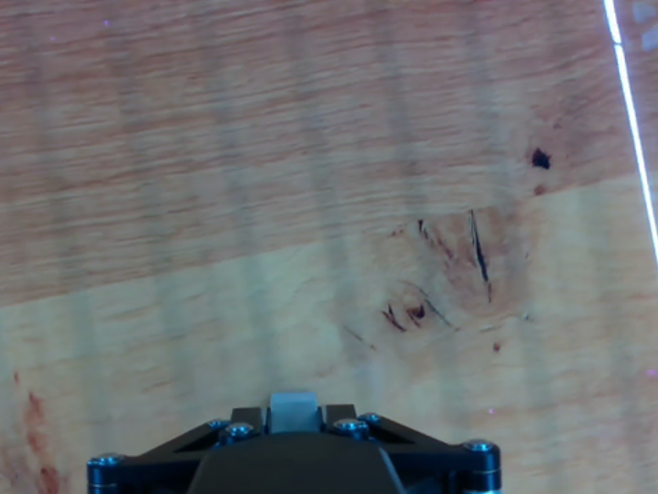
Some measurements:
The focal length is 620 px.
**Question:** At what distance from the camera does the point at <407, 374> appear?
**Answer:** About 29.1 centimeters.

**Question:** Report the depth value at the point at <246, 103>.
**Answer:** About 28.8 centimeters.

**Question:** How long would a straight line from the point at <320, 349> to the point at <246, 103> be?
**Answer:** About 11.9 centimeters.

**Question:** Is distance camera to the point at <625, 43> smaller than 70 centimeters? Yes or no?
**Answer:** Yes.

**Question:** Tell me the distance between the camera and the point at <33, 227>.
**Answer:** About 27.9 centimeters.

